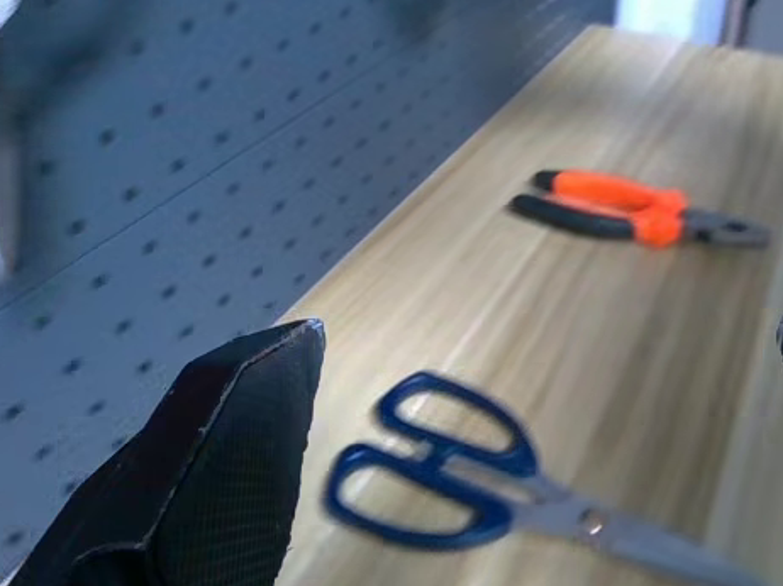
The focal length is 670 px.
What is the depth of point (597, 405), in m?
0.33
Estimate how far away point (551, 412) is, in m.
0.33
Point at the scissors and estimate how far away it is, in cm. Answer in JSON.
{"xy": [451, 468], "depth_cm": 29.9}
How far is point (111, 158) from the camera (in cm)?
24.2
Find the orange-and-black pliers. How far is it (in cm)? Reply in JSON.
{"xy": [605, 205], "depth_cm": 44.1}
